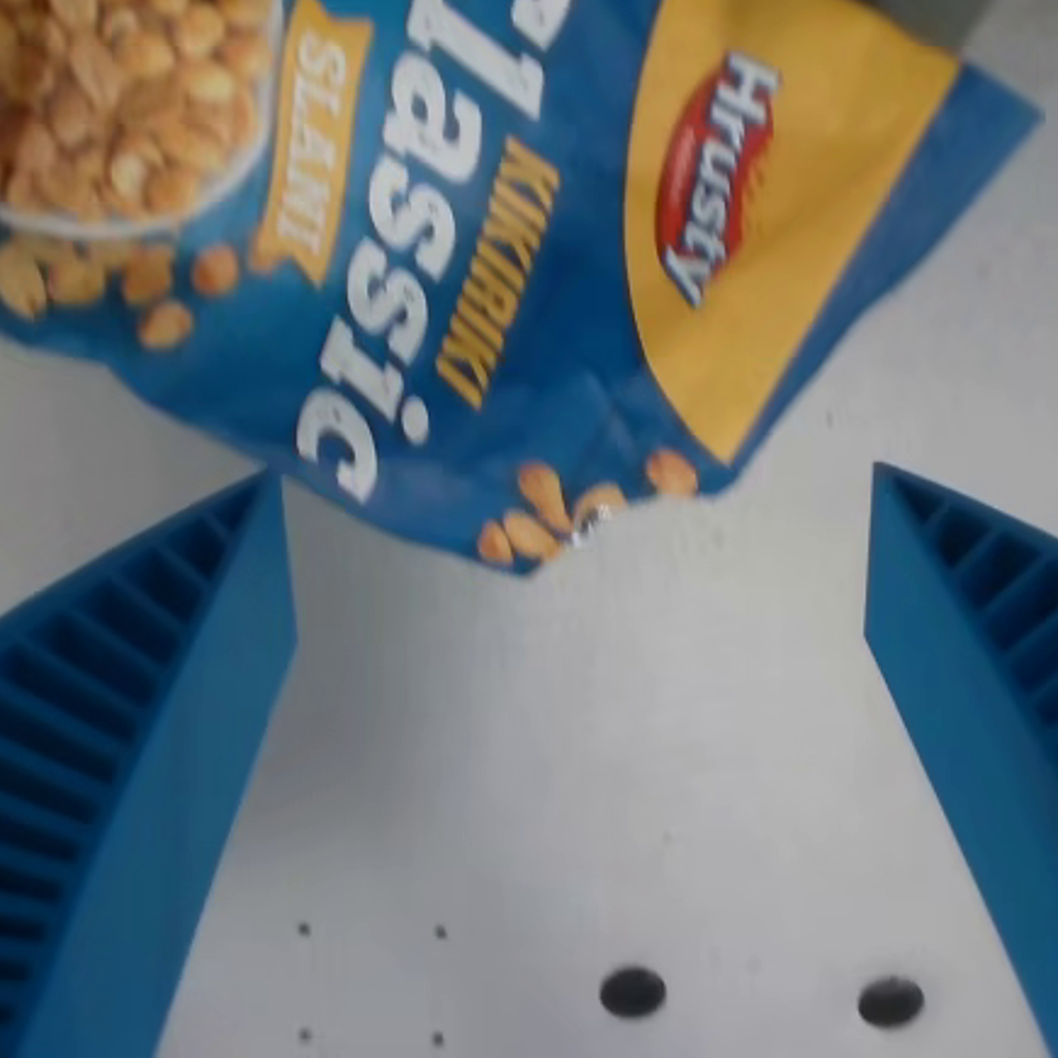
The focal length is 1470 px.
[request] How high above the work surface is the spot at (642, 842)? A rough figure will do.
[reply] 0 inches
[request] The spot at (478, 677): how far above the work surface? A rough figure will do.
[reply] 0 inches
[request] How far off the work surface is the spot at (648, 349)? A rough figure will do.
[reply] 1 inch
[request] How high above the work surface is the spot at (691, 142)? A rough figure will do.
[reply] 1 inch
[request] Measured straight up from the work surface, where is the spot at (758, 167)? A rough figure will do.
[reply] 1 inch
